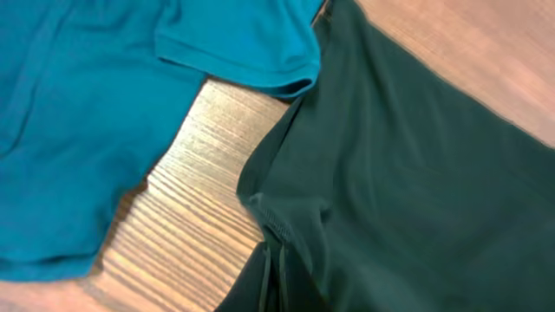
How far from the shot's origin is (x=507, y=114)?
1.199 feet

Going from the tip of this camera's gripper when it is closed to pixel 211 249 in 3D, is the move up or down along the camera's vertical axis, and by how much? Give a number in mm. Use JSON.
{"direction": "down", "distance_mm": 53}

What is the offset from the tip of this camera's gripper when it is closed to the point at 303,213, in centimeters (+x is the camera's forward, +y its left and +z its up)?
(18.2, -2.6, -2.2)

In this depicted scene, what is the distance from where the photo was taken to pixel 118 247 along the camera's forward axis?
24.4 cm

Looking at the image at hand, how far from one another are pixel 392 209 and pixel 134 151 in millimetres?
264

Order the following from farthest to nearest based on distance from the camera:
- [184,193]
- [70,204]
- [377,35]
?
1. [377,35]
2. [184,193]
3. [70,204]

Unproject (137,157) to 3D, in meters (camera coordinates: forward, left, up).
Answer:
(0.245, 0.123, -0.001)

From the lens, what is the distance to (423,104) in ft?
1.089

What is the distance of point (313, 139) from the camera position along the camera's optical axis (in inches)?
11.59

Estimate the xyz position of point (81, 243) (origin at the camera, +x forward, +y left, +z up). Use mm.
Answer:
(215, 152, -67)

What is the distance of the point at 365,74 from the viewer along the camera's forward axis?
0.321m

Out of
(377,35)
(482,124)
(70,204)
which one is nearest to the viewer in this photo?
(70,204)

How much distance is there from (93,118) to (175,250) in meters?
0.137

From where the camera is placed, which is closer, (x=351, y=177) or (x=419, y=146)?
(x=351, y=177)

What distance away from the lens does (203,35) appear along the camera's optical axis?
0.273 meters

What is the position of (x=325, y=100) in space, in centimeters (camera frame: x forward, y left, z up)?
(30.5, -5.2, 6.1)

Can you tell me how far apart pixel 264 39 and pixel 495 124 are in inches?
12.16

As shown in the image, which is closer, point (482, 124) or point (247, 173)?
point (247, 173)

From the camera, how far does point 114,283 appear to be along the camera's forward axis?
0.240 meters

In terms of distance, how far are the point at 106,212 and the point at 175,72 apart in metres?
0.138

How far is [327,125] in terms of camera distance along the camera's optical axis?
0.988 feet

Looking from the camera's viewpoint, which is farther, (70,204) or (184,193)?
(184,193)

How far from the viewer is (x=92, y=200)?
0.706ft

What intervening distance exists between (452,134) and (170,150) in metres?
0.320

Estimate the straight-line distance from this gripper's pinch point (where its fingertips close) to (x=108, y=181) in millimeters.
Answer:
186

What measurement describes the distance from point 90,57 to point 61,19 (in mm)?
40

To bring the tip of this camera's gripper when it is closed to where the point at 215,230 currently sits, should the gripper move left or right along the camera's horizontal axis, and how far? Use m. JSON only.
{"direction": "left", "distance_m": 0.058}
